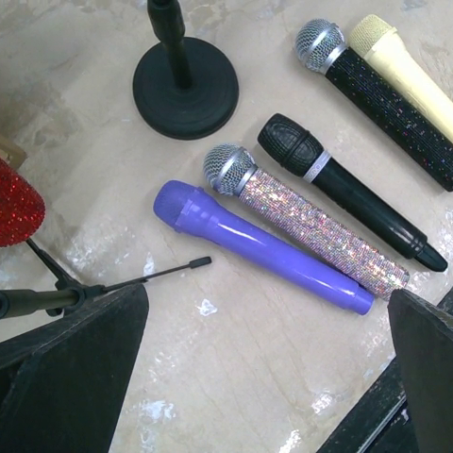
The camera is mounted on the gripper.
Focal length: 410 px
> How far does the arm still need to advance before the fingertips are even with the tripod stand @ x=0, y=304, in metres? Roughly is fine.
0.05 m
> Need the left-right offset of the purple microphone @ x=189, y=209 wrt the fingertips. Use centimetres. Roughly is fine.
8 cm left
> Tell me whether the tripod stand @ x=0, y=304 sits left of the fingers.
Yes
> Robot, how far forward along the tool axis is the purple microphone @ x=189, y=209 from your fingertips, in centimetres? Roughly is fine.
18 cm
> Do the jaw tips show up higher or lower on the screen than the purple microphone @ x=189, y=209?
Lower
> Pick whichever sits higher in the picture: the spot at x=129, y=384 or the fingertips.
The fingertips
